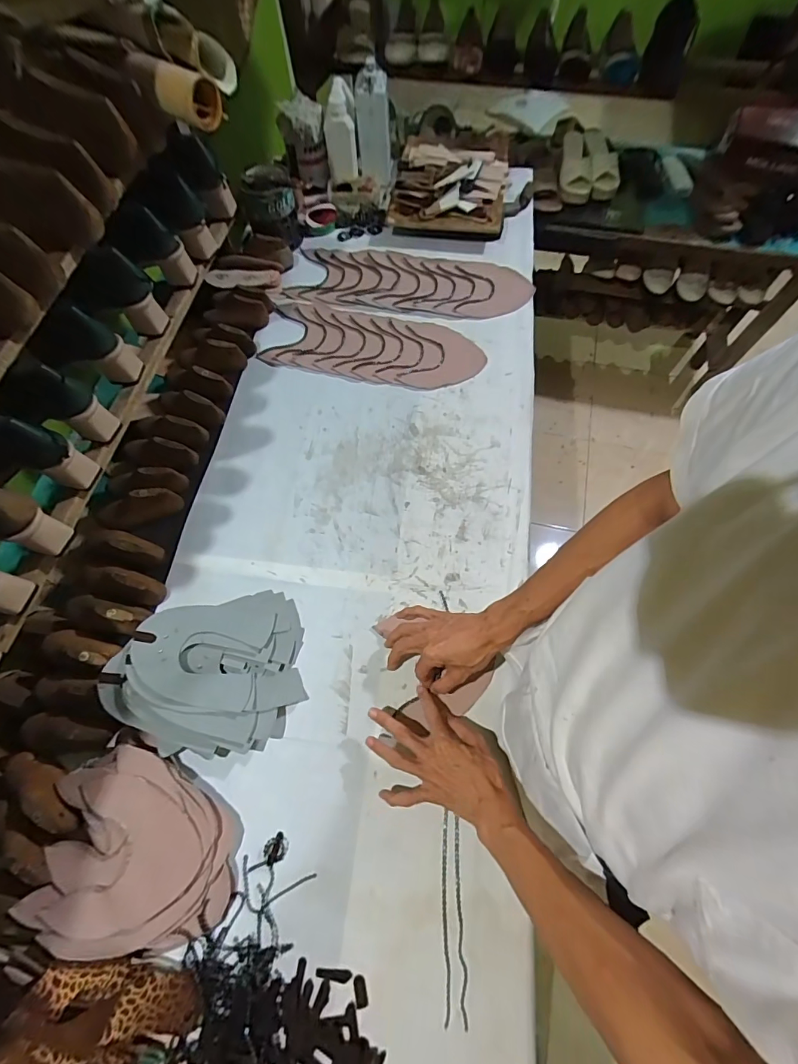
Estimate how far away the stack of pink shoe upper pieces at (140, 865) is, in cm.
52.6
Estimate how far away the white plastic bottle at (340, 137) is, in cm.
99.8
